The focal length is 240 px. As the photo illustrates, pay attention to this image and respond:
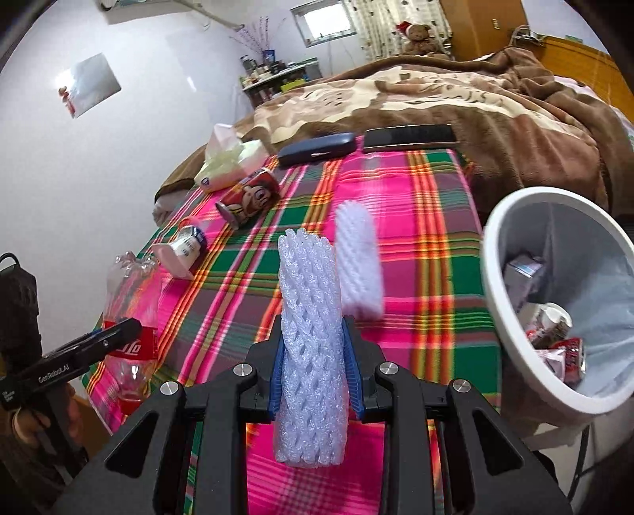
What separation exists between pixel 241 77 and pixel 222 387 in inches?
109.10

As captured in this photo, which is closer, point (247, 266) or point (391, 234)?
point (391, 234)

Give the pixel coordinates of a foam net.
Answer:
[311,336]

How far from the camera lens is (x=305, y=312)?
3.98 inches

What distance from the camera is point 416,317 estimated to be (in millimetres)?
163

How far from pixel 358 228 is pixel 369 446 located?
0.535 ft

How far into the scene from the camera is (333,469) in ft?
0.36

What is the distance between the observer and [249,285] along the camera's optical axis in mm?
249

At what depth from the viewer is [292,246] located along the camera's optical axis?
11.8 cm

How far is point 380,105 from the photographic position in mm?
634

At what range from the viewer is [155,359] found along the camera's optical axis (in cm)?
17.6

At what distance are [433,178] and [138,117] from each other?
1727 millimetres

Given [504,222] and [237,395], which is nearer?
[237,395]

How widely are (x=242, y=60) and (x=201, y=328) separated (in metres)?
2.85

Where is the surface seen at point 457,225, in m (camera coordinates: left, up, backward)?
(-0.139, 0.036, -0.201)

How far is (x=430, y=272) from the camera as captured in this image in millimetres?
182

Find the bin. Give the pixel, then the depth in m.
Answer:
[491,277], 0.144 m

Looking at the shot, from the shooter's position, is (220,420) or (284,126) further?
(284,126)

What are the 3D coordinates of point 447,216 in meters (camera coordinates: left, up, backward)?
(-0.135, 0.047, -0.212)
